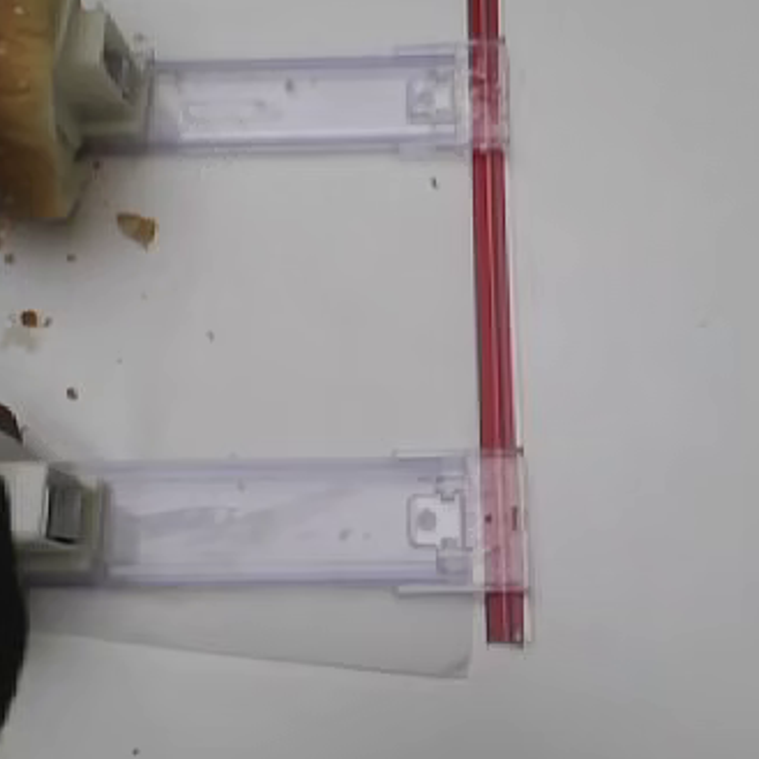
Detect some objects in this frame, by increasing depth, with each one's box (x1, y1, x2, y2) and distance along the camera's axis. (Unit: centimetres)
- white plastic clip: [55, 7, 148, 138]; 32.8 cm
- clear plastic rail: [88, 42, 508, 155]; 36.2 cm

